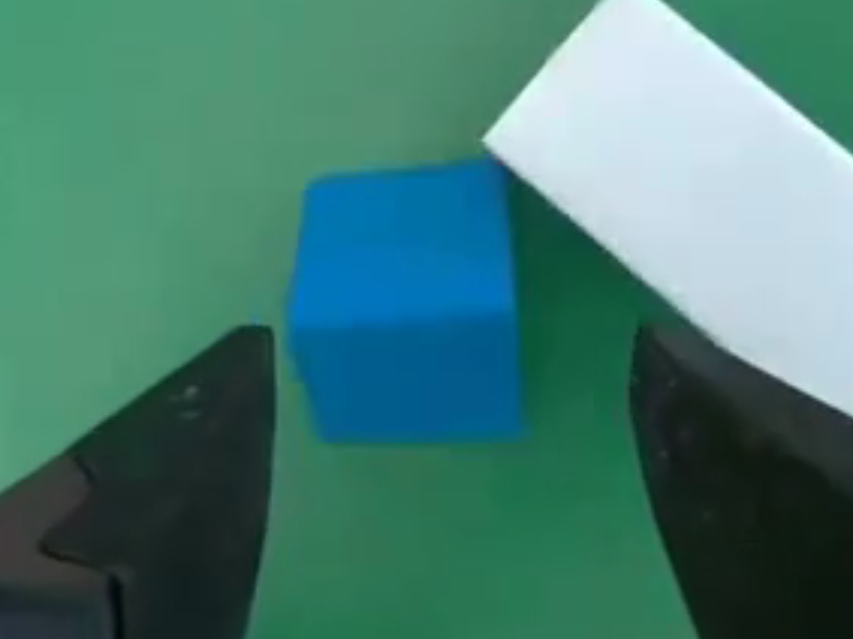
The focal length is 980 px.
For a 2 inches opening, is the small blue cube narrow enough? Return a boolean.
True
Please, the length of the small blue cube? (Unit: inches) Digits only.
1.5
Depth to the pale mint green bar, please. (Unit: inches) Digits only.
5.1
